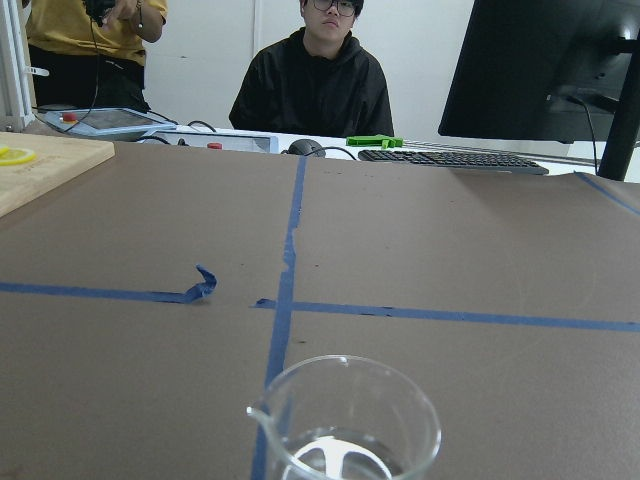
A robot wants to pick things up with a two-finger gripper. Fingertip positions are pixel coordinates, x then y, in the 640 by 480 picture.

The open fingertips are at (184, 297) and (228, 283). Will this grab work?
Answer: Yes

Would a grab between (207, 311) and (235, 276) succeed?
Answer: No

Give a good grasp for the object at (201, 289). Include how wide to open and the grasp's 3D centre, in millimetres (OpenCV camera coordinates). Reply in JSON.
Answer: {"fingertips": [[183, 306], [219, 272]], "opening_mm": 46, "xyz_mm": [-75, 32, 294]}

